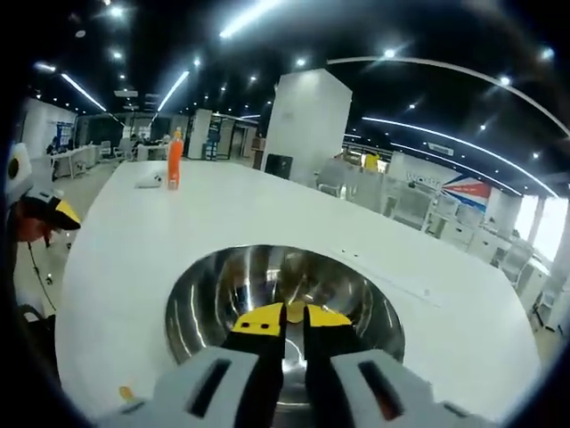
Question: What's the range from the camera to the orange bottle at 175,160?
Answer: The z-distance from the camera to the orange bottle at 175,160 is 60.3 cm.

Question: In terms of distance from the camera, by what margin does the bowl at 206,303 exceed the surface at 319,344?
Answer: Compared with the surface at 319,344, the bowl at 206,303 is farther from the lens by 7.2 cm.

Question: Camera-to-surface at 248,74 range?
Answer: In camera coordinates, the surface at 248,74 has a depth of 326.2 cm.

Question: Which one is farther, camera-wise: the surface at 428,198 or the surface at 195,296?
Answer: Ranking the surface at 428,198 and the surface at 195,296 by depth, the farther comes out as the surface at 428,198.

